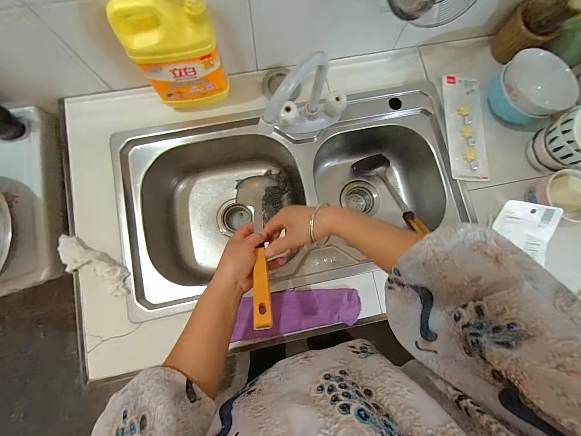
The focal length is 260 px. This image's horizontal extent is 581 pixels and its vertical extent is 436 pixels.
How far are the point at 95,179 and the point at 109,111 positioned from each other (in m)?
0.17

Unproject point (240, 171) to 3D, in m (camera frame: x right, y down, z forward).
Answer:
(-0.148, -0.138, 0.769)

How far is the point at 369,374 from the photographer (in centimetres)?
28.0

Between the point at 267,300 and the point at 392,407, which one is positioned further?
the point at 267,300

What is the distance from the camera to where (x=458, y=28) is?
1.949 ft

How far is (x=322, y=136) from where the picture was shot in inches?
23.71

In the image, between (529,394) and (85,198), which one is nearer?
(529,394)

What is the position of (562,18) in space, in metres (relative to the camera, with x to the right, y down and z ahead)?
(0.502, -0.369, 0.482)

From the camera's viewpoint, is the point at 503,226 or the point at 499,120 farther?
the point at 499,120

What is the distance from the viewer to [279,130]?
0.58 m

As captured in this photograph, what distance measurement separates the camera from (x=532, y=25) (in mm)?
545

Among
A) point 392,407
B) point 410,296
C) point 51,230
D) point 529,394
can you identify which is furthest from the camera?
point 51,230

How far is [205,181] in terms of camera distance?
74.1 centimetres

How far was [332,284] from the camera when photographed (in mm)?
538

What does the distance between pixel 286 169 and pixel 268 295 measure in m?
0.47

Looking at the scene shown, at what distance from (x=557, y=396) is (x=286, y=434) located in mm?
198

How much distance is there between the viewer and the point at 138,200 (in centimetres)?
56.5

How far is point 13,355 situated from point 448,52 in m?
2.28

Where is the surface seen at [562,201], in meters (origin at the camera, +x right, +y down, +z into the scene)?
(0.547, -0.034, 0.526)

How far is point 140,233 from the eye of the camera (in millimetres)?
551

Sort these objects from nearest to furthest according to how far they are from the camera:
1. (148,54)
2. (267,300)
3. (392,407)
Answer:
(392,407) < (267,300) < (148,54)

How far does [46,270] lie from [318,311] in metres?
0.58

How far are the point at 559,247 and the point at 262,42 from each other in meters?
0.85
